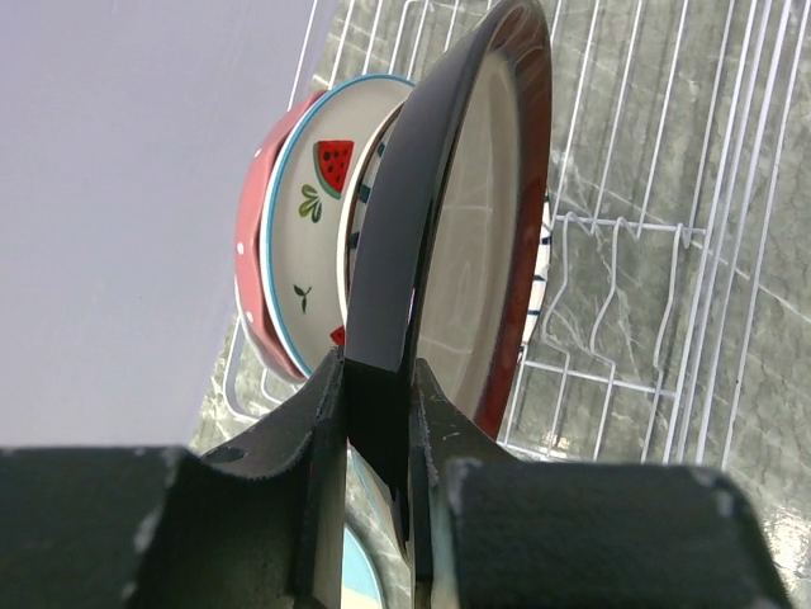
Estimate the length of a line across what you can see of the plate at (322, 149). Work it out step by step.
True size: about 15.0 cm
Opposite edges: (283, 346), (355, 79)
Apparent size = sqrt((355 - 283)^2 + (346 - 79)^2) = 277 px
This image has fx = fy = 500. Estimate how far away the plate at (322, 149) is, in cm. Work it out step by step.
Distance from the camera = focal length * true size / apparent size = 500 * 15.0 / 277 = 27.1 cm
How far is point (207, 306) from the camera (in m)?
0.485
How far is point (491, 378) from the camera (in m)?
0.272
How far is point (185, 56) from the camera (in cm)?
39.2
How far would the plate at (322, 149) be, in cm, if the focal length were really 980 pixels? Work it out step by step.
Distance from the camera = focal length * true size / apparent size = 980 * 15.0 / 277 = 53.1 cm
